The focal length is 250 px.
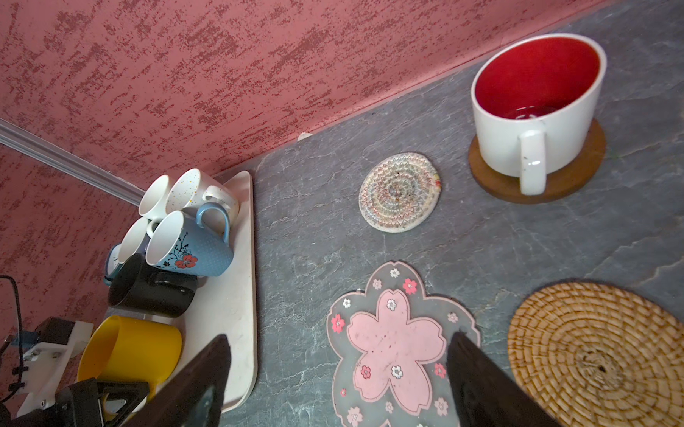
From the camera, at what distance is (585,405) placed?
0.180m

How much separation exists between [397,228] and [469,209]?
3.07 inches

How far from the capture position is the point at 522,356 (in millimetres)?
205

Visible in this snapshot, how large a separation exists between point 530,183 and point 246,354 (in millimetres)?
361

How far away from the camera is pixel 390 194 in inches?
12.87

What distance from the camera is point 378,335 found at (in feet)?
0.873

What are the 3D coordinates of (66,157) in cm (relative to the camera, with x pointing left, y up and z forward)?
(67.3, 12.8, 59.6)

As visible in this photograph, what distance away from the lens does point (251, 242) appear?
414mm

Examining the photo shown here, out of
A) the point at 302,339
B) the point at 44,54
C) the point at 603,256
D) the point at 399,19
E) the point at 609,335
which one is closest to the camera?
the point at 609,335

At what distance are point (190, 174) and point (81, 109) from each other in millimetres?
285

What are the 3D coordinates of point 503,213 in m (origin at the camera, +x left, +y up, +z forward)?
(-0.161, 0.001, 0.259)

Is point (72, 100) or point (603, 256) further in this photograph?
point (72, 100)

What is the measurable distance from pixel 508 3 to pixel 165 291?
0.622 m

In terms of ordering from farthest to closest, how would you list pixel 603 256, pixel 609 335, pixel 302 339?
pixel 302 339
pixel 603 256
pixel 609 335

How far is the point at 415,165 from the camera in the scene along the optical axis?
12.82 inches

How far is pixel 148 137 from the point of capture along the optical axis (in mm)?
544

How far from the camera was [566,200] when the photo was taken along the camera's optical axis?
0.237 metres

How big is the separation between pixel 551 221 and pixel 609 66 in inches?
6.93

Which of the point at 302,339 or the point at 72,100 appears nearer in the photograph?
the point at 302,339

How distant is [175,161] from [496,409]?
0.728m

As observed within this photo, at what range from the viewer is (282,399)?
0.952 ft

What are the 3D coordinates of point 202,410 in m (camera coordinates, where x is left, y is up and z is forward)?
(0.044, -0.057, 0.080)

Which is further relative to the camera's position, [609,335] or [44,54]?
[44,54]
